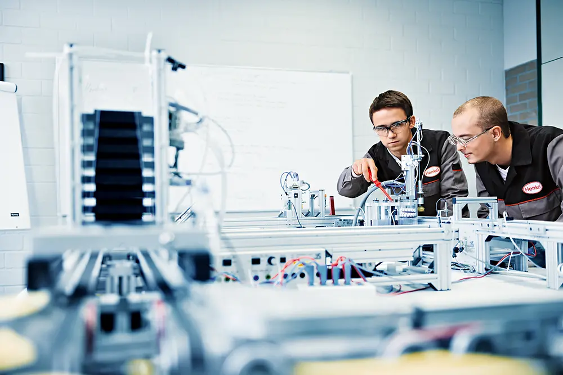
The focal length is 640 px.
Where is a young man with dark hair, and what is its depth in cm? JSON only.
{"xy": [396, 145], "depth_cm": 323.9}
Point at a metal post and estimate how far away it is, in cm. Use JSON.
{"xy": [74, 135], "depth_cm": 159.2}
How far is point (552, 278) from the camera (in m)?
2.061
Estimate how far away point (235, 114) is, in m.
3.876
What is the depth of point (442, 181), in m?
3.144
